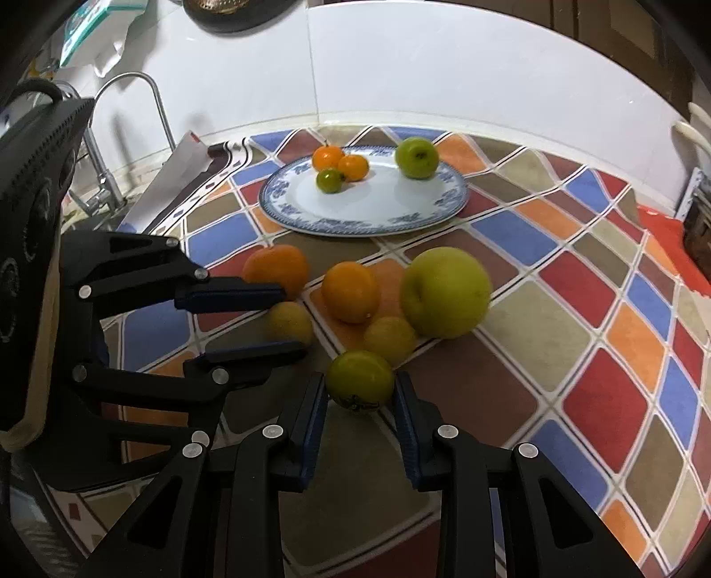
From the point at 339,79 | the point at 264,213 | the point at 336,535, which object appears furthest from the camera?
the point at 339,79

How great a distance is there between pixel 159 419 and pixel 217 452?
9.7 cm

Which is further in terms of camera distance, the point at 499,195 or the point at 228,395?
the point at 499,195

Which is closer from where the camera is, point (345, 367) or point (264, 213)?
point (345, 367)

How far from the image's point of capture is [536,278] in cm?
17.9

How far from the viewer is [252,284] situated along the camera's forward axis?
135mm

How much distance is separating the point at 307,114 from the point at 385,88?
0.416 feet

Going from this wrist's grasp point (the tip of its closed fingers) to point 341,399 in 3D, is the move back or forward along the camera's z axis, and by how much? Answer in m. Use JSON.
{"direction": "back", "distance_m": 0.021}

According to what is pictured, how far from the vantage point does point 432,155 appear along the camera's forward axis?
0.832 feet

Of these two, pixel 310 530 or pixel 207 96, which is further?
pixel 207 96

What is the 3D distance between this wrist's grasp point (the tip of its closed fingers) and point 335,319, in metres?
0.047

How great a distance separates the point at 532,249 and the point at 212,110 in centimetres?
51.9

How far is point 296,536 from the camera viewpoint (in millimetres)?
87

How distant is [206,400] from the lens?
0.087 meters

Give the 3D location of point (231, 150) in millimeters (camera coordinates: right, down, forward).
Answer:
(-214, -259, 367)

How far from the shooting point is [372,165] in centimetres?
30.8

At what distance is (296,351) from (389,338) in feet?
0.148

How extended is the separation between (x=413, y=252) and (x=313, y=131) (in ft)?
0.903

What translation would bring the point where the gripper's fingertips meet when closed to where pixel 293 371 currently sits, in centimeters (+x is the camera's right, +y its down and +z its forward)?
(-3.7, -0.1, 1.4)

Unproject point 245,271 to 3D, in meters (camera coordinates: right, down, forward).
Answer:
(-0.071, -0.021, 0.159)

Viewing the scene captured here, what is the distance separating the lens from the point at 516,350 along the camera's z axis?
14.2 cm

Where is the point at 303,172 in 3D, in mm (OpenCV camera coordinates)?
(-67, -160, 297)

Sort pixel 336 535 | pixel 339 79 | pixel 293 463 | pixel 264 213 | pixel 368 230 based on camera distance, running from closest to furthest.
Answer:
pixel 293 463, pixel 336 535, pixel 368 230, pixel 264 213, pixel 339 79

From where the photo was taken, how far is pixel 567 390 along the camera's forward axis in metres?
0.121

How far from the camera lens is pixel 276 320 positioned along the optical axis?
0.138 m

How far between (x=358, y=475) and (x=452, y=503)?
6.9cm

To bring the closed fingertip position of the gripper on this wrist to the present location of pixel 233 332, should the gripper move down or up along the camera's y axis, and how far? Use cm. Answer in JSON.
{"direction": "up", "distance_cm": 1.9}
